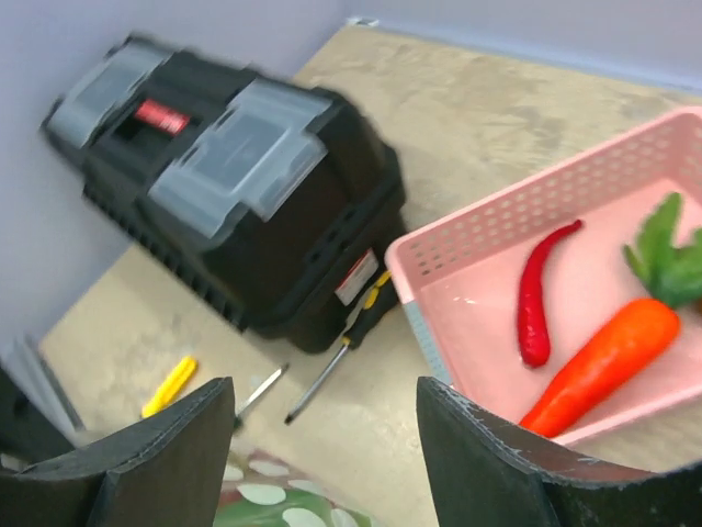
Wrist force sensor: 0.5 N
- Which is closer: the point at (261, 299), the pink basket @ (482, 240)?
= point at (261, 299)
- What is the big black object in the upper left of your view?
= A toolbox
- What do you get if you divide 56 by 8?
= 7
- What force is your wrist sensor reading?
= 0.5 N
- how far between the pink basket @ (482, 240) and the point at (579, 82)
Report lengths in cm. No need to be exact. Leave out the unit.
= 27
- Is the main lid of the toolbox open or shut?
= Shut
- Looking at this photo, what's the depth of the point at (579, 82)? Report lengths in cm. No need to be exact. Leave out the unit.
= 58
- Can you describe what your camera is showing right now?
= I see a black toolbox with translucent lid compartments on a beige surface, with some tools in front of it and a pink basket of fake-looking vegetables to the right, all above my two dark gripper fingers.
